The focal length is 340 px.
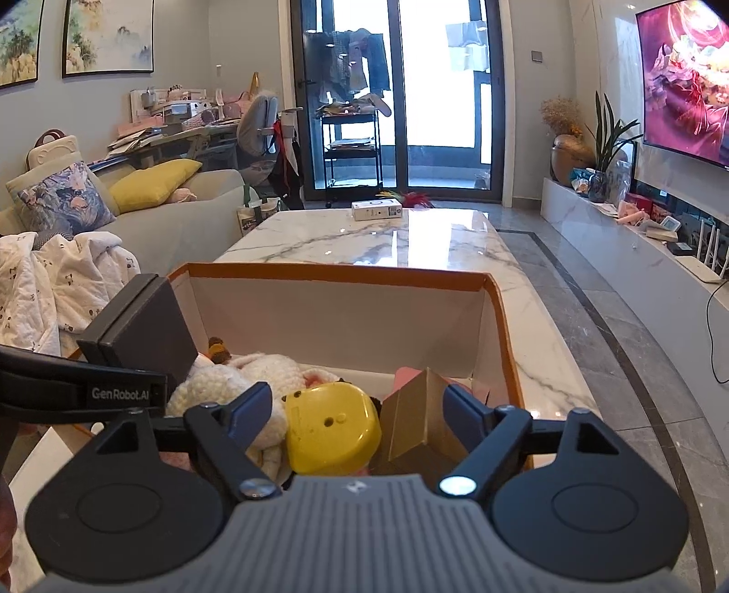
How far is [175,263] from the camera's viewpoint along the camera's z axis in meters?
1.009

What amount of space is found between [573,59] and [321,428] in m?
2.925

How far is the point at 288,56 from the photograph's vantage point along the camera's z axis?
2142 millimetres

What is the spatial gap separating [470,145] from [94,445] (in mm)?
3002

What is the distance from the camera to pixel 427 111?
2417mm

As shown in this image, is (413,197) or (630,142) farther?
(630,142)

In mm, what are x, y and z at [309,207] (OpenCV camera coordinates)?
(-380, -765, 2530)

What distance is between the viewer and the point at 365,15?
2064 millimetres

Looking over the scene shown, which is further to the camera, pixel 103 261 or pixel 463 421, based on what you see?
pixel 103 261

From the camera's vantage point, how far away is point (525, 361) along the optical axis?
1.081 feet

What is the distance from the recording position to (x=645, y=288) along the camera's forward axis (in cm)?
99.0

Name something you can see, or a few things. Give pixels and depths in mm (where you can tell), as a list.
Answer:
- cream knitted toy (255, 378)
- yellow tape measure (332, 431): 163 mm
- low TV cabinet (638, 255): 1033 mm
- gold carton (419, 419): 161 mm

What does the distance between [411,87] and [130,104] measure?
6.875 ft

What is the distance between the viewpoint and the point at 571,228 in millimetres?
1732

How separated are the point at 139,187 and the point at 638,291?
85.62 inches

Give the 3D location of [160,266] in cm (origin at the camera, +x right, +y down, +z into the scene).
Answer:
(-62.5, -12.9, 94.1)

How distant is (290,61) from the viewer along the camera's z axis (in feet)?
7.185
